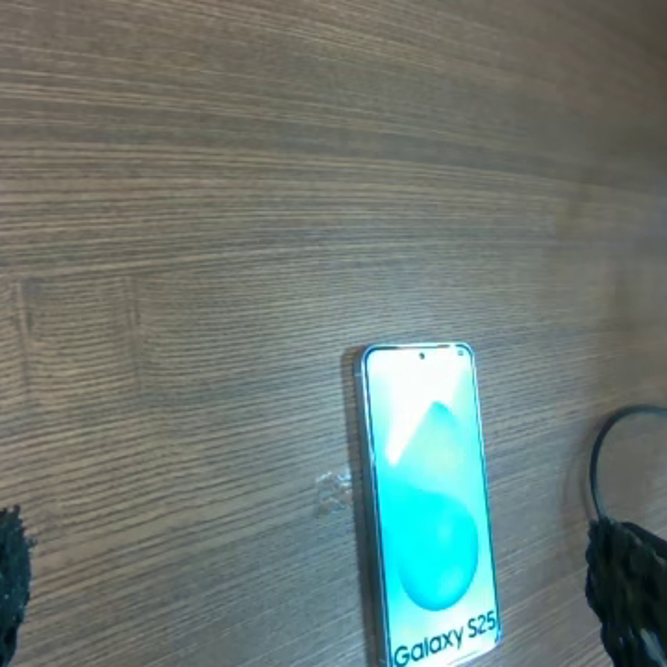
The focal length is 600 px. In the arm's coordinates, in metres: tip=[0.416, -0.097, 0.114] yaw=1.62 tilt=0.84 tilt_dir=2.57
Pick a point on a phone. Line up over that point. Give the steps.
Phone: at (419, 391)
Where the gripper would land: (105, 493)
Error right in the picture ≈ 0.136 m
Error up in the picture ≈ 0.042 m
Picture right, in the arm's axes = (cos(yaw), sin(yaw)) = (cos(1.62), sin(1.62)) = (-0.049, 0.999)
Picture up, in the arm's axes = (-sin(yaw), cos(yaw)) = (-0.999, -0.049)
Move = error right × picture right + error up × picture up = 0.136 × (-0.049, 0.999) + 0.042 × (-0.999, -0.049) = (-0.049, 0.134) m
Target = tip + move = (0.416, -0.097) + (-0.049, 0.134) = (0.367, 0.037) m
Length of the move = √((-0.049)² + 0.134²) = 0.143 m
Already lined up (within 0.02 m)? 0.143 ≥ 0.02, so no
